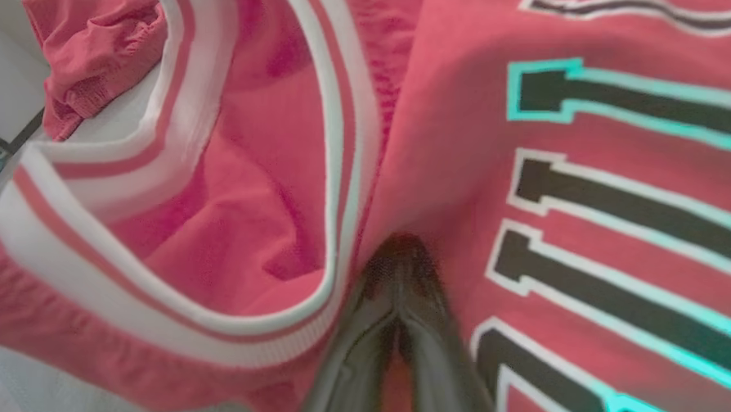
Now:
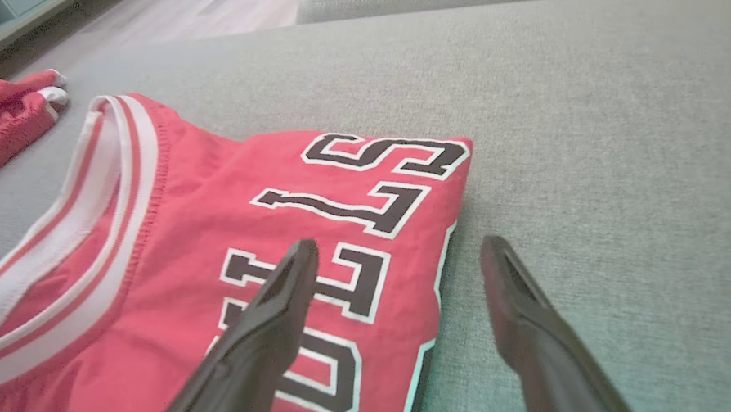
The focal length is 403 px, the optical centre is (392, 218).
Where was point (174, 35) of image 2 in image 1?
out of view
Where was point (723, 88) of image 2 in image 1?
out of view
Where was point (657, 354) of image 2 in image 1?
out of view
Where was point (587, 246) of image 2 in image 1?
out of view
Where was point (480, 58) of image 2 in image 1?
out of view
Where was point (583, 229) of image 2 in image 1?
out of view
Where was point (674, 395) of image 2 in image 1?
out of view
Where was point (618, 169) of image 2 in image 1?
out of view
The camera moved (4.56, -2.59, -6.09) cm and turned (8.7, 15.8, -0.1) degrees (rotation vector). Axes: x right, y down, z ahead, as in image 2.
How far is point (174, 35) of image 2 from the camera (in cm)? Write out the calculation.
Match in image 1: out of view, so can't triangulate
Depth by eye ≈ 160.6 cm
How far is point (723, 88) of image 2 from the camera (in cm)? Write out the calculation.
Match in image 1: out of view, so can't triangulate
Depth by eye ≈ 20.7 cm
